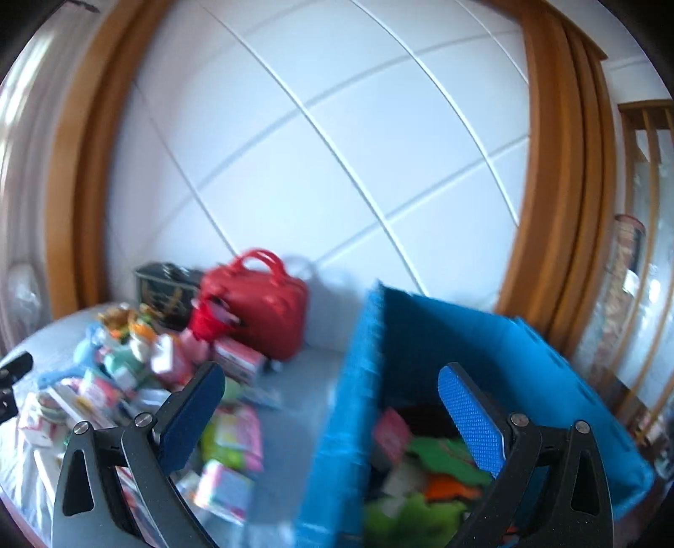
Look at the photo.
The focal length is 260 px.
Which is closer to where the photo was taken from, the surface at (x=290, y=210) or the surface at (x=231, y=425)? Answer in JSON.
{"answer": "surface at (x=231, y=425)"}

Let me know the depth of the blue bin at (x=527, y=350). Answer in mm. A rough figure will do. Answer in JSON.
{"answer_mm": 448}

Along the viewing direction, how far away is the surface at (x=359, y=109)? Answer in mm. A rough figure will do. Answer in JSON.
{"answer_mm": 630}

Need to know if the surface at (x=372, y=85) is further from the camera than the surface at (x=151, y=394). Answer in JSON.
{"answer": true}

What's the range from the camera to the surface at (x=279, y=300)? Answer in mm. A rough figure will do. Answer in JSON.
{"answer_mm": 631}

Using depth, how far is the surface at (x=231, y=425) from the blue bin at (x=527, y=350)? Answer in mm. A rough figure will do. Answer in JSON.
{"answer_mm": 636}

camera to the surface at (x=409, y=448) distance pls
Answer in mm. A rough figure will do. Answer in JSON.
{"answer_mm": 413}

